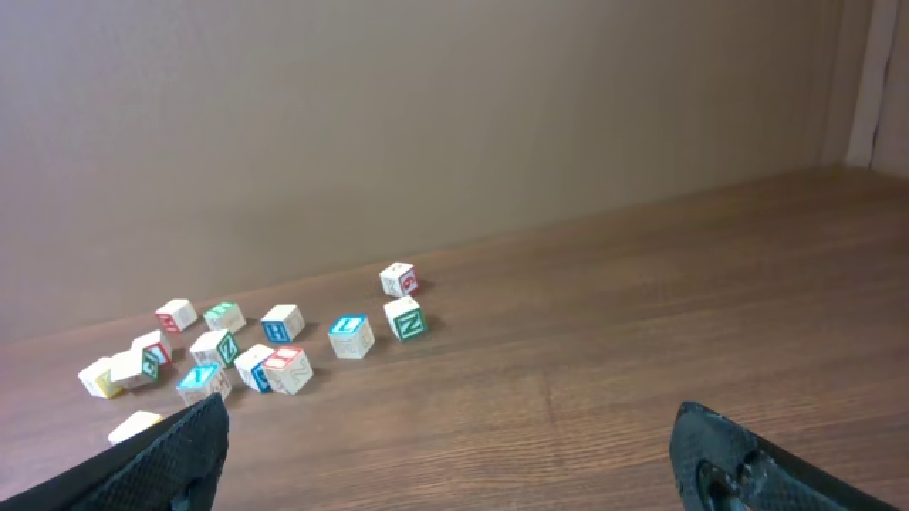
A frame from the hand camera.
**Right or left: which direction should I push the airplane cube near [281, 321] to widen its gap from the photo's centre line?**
left

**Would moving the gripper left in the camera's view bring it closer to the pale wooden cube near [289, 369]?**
yes

